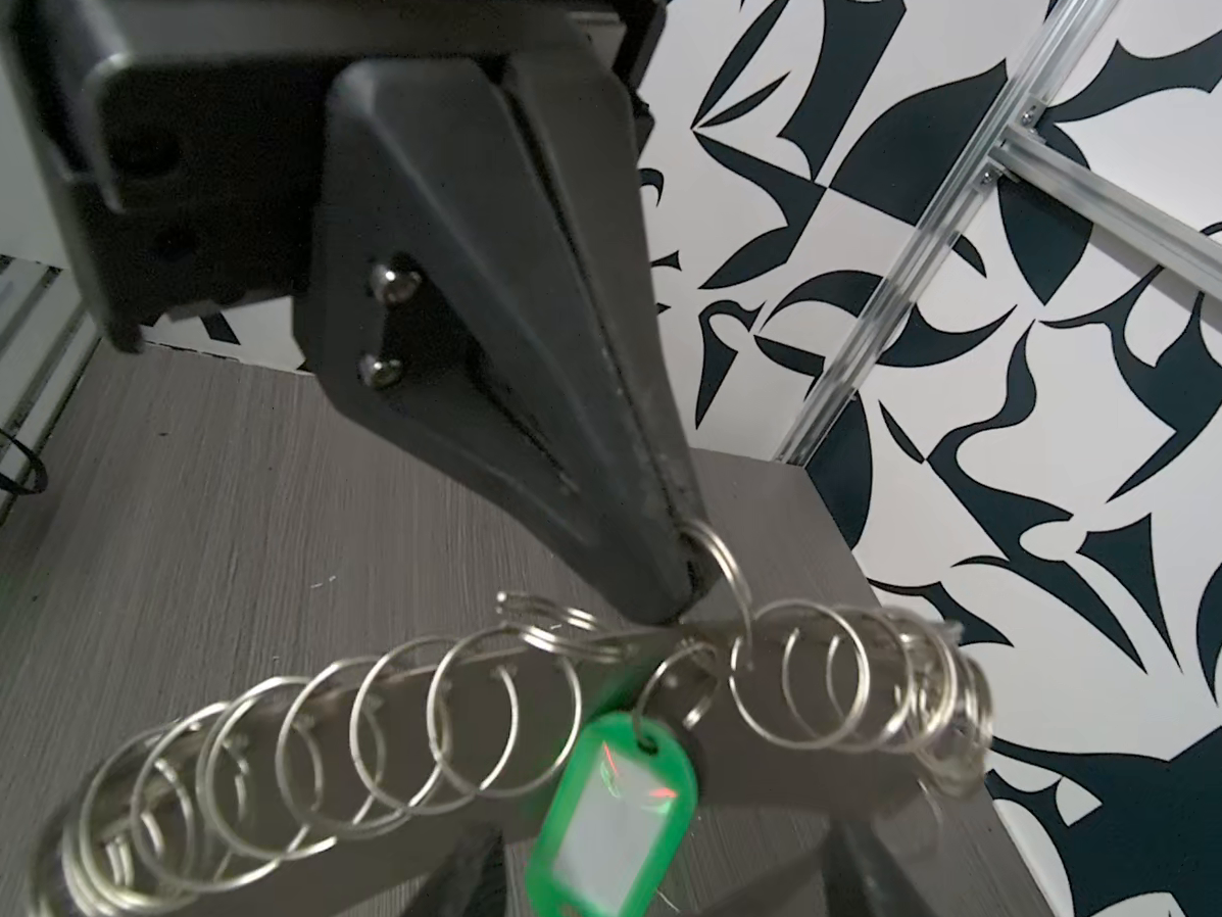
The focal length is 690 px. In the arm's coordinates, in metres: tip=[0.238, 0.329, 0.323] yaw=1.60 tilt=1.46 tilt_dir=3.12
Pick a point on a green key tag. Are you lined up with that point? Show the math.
Green key tag: at (582, 867)
Where the gripper would land, going straight down: (663, 851)
Gap right in the image ≈ -0.012 m
Gap up in the image ≈ -0.004 m
Image right, in the arm's axes = (cos(yaw), sin(yaw)) = (cos(1.60), sin(1.60)) = (-0.029, 1.000)
Image up, in the arm's axes = (-sin(yaw), cos(yaw)) = (-1.000, -0.029)
Move = gap right × image right + gap up × image up = -0.012 × (-0.029, 1.000) + (-0.004) × (-1.000, -0.029) = (0.004, -0.012) m
Target = tip + move = (0.238, 0.329) + (0.004, -0.012) = (0.242, 0.317) m
Distance to move = √(0.004² + (-0.012)²) = 0.013 m
Lined up (within 0.02 m)? 0.013 < 0.02, so yes
